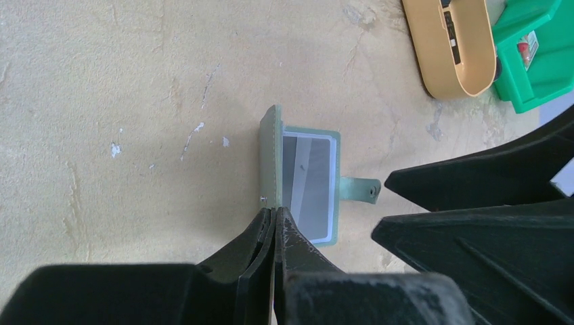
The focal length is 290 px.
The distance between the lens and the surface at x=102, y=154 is 0.174 m.
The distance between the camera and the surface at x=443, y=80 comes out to 0.320 m.
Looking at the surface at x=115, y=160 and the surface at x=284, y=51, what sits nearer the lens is the surface at x=115, y=160.
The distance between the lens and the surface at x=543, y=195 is 0.168 m.
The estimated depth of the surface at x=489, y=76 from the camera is 0.353 m.
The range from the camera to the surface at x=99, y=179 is 0.173 m.
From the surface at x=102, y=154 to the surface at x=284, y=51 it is 0.155 m.
